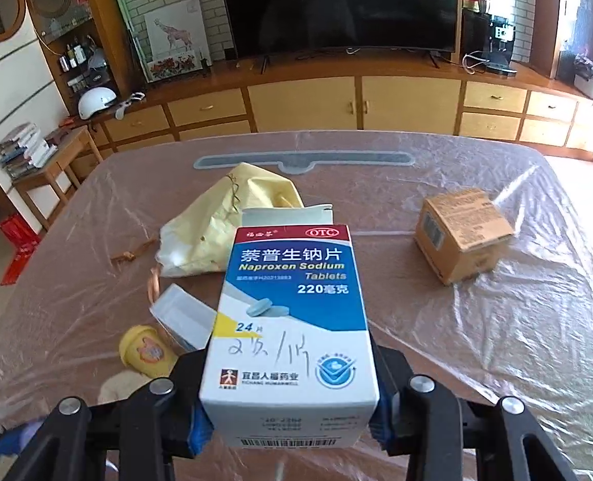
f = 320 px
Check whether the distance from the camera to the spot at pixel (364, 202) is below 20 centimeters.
Nope

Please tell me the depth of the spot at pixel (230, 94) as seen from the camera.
150.3 centimeters

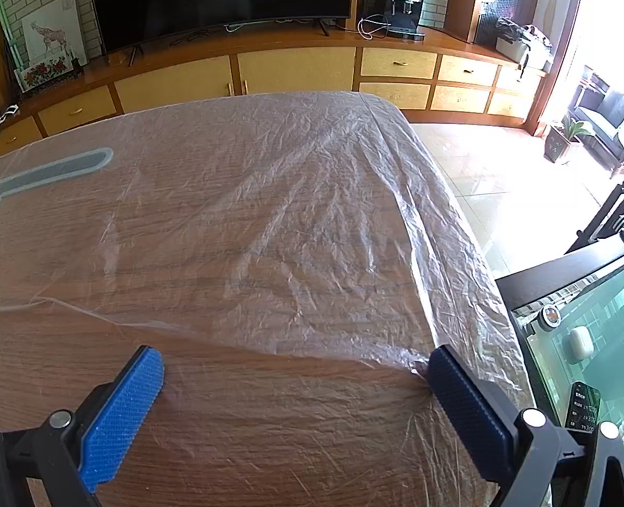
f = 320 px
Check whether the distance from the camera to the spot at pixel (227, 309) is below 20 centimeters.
Yep

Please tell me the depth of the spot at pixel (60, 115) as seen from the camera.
111.0 centimeters

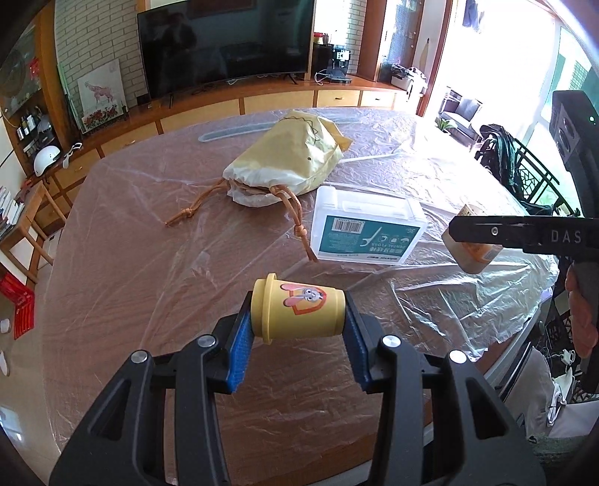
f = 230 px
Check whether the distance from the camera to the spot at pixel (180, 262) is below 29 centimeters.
Yep

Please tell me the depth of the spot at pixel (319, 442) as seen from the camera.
10.0 centimeters

